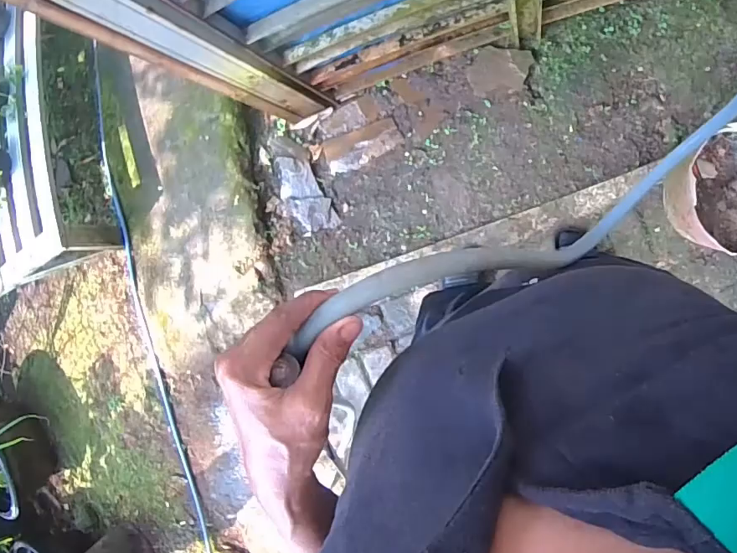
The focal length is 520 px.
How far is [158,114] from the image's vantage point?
5.072 ft

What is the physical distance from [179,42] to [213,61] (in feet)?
0.409

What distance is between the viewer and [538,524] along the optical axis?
0.179 meters

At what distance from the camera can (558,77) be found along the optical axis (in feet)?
4.062

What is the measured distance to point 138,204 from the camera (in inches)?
63.19

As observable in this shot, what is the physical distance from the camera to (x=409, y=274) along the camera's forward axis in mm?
325

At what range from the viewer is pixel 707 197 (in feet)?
3.036

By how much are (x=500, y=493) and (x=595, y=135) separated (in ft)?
4.127

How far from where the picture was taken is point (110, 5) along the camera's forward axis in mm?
644

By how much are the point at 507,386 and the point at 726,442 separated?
10.7cm

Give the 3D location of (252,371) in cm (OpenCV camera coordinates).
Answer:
(-6.9, 5.6, 29.4)

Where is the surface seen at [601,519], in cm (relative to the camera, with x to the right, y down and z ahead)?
(7.7, 9.2, 15.8)

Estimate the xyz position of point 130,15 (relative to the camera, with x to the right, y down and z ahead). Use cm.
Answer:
(-40.8, -38.7, 68.7)

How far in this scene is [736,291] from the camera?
110.5 centimetres

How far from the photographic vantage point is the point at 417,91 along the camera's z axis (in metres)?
1.337
